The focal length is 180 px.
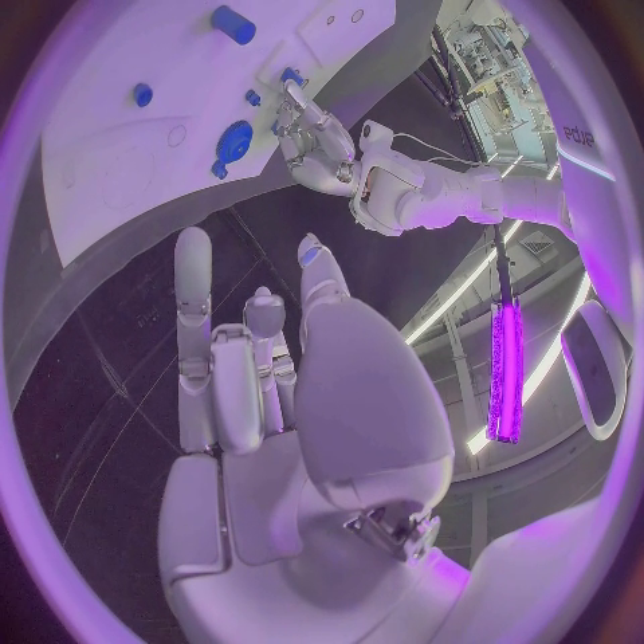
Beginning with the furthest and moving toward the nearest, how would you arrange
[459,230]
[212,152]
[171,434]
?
1. [459,230]
2. [171,434]
3. [212,152]

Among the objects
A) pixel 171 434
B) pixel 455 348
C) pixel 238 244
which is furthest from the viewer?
pixel 455 348

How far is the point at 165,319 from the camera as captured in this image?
55.8 cm

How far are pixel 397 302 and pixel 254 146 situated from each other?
47.69 inches

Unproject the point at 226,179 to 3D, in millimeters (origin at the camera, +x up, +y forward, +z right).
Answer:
(211, 269, -166)

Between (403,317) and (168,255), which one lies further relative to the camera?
(403,317)

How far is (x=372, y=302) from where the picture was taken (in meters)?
1.213

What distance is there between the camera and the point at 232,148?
19.3 cm

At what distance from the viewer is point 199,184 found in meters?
0.216

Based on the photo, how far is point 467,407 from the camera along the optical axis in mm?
1551

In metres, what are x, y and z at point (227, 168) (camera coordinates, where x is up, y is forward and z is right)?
(0.212, 0.246, -0.153)

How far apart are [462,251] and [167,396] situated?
1.943 m

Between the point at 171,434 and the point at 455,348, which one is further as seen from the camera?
the point at 455,348

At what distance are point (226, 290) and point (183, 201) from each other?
1.914 feet

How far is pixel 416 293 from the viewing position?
47.70 inches

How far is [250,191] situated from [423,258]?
3.889 feet

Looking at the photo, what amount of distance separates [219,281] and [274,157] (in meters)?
0.537

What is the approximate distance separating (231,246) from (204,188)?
607 mm

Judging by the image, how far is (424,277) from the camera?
117.2 centimetres

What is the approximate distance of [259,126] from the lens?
0.219 metres

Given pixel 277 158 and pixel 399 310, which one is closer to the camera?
pixel 277 158

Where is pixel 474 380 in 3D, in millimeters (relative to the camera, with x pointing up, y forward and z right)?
(-652, 1892, 2187)

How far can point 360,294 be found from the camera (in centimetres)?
118.7
